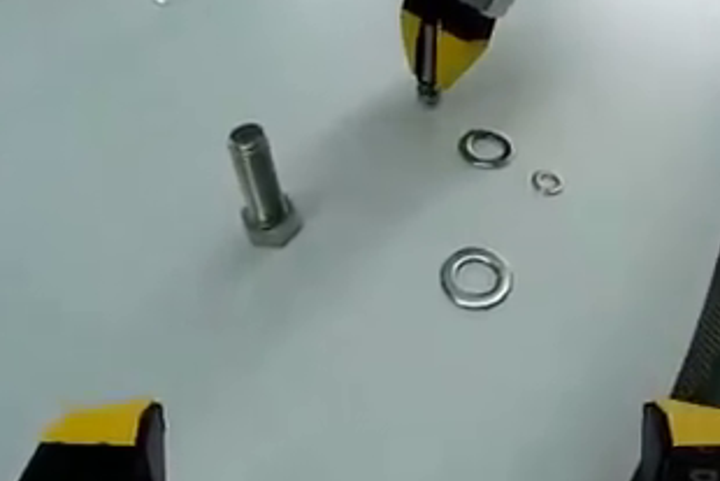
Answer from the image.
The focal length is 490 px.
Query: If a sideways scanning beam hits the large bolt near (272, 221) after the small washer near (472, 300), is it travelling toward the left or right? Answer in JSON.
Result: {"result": "left"}
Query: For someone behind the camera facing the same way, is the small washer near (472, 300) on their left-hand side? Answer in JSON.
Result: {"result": "no"}
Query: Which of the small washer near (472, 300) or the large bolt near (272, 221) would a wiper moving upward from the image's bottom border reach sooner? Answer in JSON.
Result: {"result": "the small washer"}
